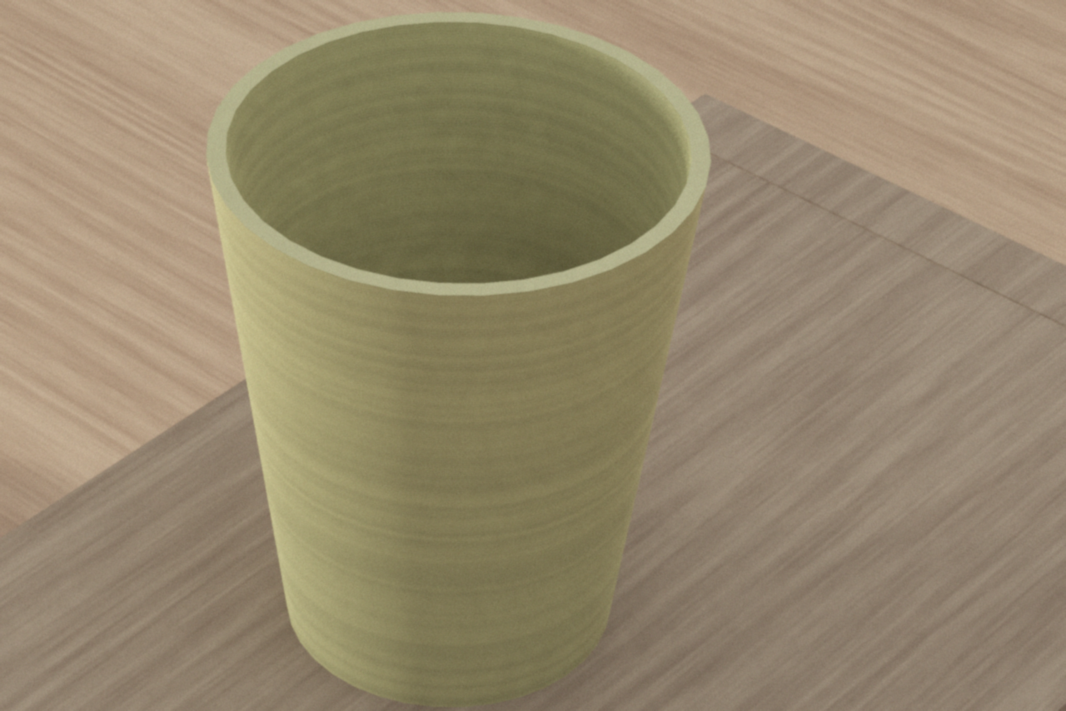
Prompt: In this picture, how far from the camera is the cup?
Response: ~23.3 inches.

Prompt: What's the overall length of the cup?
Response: ~4.4 inches.

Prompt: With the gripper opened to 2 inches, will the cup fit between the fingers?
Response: No.

